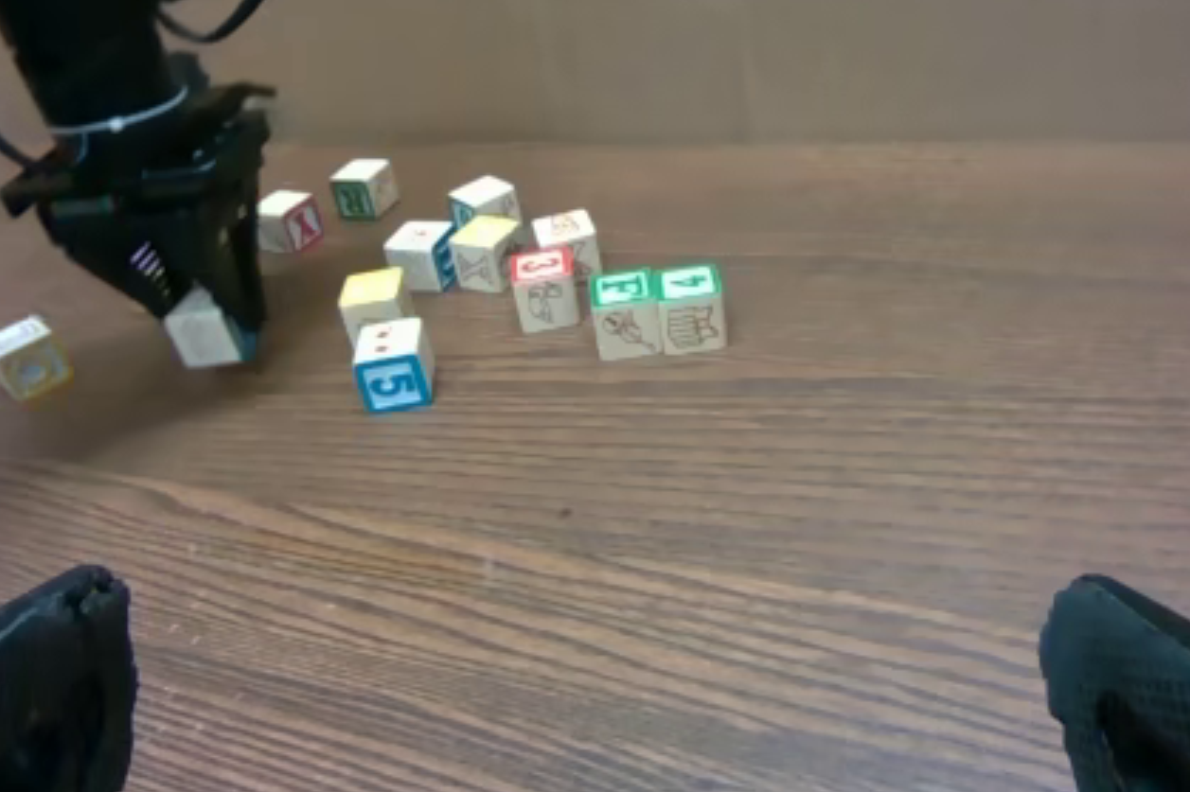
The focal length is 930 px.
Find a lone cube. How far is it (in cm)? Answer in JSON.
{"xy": [26, 356], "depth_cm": 47.5}
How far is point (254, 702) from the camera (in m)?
0.300
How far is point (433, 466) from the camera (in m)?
0.390
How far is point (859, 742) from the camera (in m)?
0.260
